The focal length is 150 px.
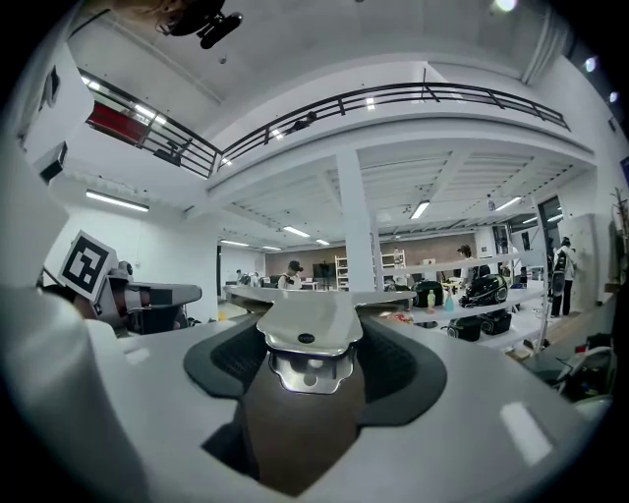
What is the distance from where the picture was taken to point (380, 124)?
110.8cm

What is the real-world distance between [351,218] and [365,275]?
480 millimetres

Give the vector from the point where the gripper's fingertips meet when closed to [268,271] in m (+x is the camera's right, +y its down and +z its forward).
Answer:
(-1.828, 0.834, 5.606)

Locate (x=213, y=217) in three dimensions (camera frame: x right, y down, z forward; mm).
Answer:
(-2506, -787, 3226)

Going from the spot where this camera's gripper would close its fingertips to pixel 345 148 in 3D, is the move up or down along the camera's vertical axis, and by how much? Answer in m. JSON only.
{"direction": "up", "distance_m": 1.002}

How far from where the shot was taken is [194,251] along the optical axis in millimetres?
2865

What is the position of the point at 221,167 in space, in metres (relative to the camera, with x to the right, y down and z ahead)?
(-1.753, -1.539, 2.314)

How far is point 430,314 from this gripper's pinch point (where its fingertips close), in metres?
1.368

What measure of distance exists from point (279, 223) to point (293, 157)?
104.33 inches

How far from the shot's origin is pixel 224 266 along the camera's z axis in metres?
4.920

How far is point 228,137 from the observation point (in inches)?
134.75

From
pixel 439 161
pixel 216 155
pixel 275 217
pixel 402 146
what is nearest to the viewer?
pixel 402 146

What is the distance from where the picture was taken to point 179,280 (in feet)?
8.093

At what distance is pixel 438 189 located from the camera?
1.904 metres

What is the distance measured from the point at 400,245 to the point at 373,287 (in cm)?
451.7

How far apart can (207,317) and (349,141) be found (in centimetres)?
436.3

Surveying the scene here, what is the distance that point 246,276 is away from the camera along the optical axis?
3.974 meters

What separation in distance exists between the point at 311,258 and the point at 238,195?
3.953 meters

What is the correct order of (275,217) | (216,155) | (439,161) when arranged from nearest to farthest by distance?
1. (439,161)
2. (216,155)
3. (275,217)

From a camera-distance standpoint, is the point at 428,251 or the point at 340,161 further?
the point at 428,251

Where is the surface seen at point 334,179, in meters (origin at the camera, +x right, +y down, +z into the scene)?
(0.295, -1.057, 2.106)

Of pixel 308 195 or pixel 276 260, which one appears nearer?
pixel 308 195

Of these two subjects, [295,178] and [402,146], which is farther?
[295,178]

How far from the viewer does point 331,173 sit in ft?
6.400

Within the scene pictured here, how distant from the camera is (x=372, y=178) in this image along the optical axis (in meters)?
2.043

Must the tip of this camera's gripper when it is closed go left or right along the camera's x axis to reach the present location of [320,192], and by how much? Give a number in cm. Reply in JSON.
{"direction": "right", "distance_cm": 10.6}

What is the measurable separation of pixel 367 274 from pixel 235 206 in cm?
271.6
